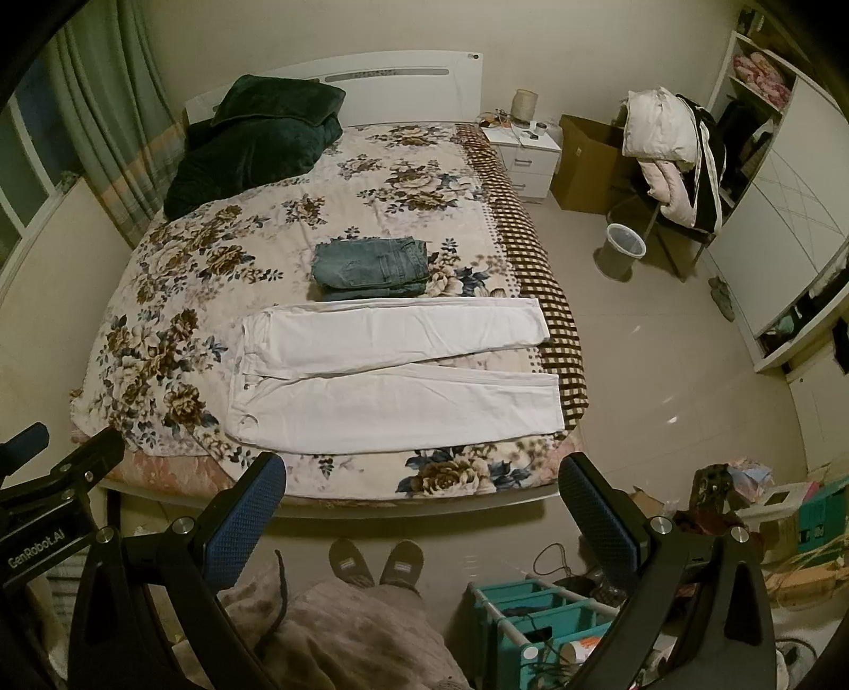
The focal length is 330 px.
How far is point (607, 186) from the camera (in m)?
1.684
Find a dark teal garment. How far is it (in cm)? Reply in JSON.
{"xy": [372, 267], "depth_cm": 85.9}
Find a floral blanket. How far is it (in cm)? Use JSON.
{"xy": [237, 257], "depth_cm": 99.5}
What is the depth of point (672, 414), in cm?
128.5
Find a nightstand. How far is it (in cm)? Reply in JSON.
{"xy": [529, 161], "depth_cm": 161.4}
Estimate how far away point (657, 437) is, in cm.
123.2
